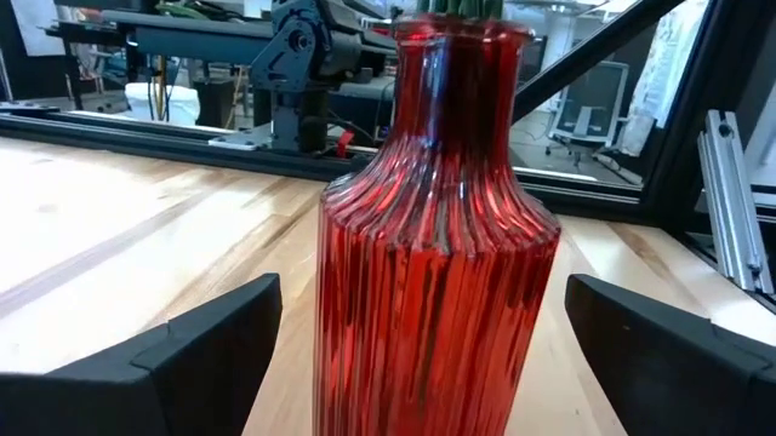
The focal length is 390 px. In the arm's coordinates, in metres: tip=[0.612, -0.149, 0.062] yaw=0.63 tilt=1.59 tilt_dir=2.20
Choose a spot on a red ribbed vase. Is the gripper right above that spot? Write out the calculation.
Red ribbed vase: pixel (438, 253)
Spot straight below the gripper: below the picture
Offset right in the picture ≈ -0.004 m
Offset up in the picture ≈ -0.031 m, ignoring height (the point only appears above the landing spot because of the viewpoint)
Picture right, in the arm's axes = (cos(yaw), sin(yaw)) = (cos(0.63), sin(0.63)) = (0.808, 0.589)
Picture up, in the arm's axes = (-sin(yaw), cos(yaw)) = (-0.589, 0.808)
Move = offset right × picture right + offset up × picture up = -0.004 × (0.808, 0.589) + (-0.031) × (-0.589, 0.808) = (0.015, -0.027) m
Target = tip + move = (0.612, -0.149) + (0.015, -0.027) = (0.627, -0.176) m
Distance to move = √(0.015² + (-0.027)²) = 0.031 m
Lined up (within 0.02 m)? 0.031 ≥ 0.02, so no
